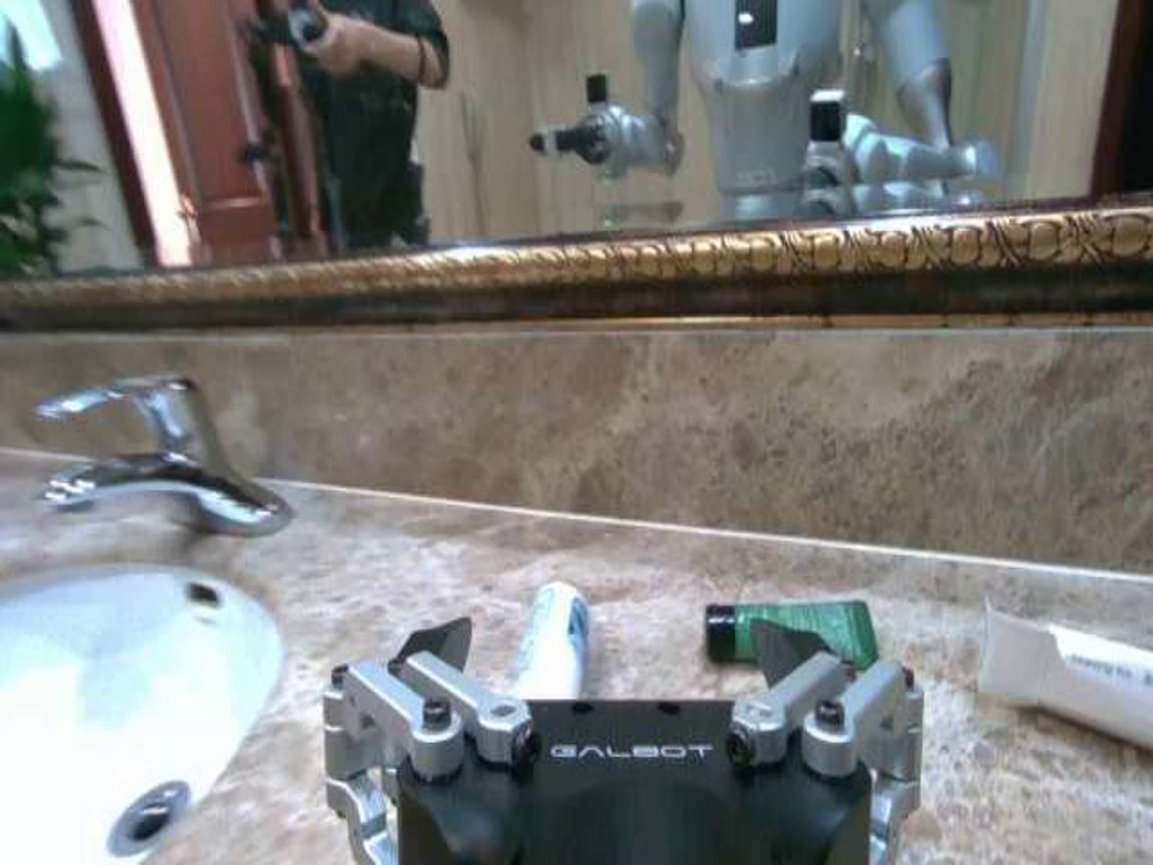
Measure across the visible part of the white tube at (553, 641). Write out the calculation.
Real size ≈ 3.8 cm
Edges: (525, 635), (589, 650)
Apparent size = √((589 - 525)² + (650 - 635)²) = 66 px
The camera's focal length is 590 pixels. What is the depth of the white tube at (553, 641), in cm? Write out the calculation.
Depth = focal length · real size / apparent size = 590 · 3.8 / 66 = 34.0 cm
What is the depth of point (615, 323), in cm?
45.5
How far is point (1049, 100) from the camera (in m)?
1.56
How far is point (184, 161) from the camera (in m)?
2.26
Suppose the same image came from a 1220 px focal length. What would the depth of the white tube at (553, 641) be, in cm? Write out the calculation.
Depth = focal length · real size / apparent size = 1220 · 3.8 / 66 = 70.2 cm
